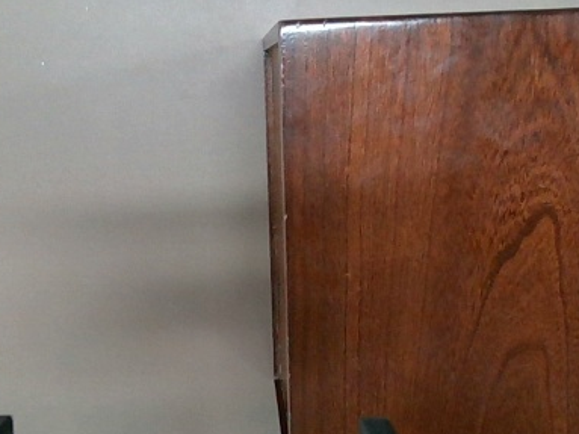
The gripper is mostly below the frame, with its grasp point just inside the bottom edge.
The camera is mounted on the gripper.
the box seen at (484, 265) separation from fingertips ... 0.260 meters
